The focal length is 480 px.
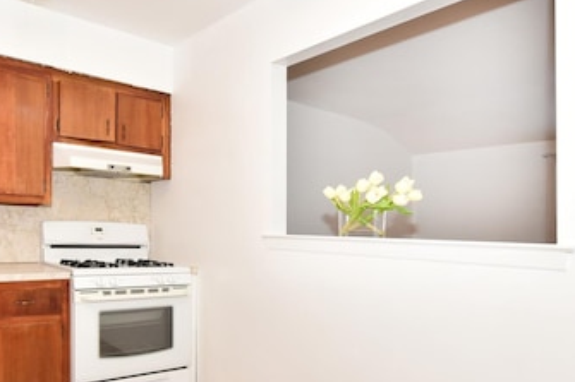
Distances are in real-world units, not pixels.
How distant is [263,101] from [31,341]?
1.95 metres

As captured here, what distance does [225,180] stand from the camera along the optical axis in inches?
122

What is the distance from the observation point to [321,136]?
409cm

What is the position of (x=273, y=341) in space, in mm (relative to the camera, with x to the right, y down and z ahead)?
(-91, 861, 2711)

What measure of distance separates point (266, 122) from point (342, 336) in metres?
1.27

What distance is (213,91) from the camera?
128 inches

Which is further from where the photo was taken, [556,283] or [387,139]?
[387,139]

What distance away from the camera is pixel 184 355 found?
10.2 ft

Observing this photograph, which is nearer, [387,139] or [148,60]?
[148,60]

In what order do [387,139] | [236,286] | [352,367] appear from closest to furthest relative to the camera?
[352,367] < [236,286] < [387,139]

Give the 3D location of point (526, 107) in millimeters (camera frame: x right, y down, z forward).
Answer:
(1403, -495, 3374)

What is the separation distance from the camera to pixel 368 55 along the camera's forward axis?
3.40 m

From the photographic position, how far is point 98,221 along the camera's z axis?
11.3 feet

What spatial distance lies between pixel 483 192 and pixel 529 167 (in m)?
0.35

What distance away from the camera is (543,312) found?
1.81m

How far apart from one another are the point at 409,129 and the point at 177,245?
205 centimetres

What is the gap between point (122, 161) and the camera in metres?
3.28

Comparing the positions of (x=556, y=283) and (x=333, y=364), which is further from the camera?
(x=333, y=364)

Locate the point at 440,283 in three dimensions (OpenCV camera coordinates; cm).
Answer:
(59, 38, 207)

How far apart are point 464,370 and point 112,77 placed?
9.04ft

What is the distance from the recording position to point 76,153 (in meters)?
3.06

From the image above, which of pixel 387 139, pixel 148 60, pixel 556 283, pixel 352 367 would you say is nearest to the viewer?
pixel 556 283

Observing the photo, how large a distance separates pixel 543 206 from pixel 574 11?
212 centimetres
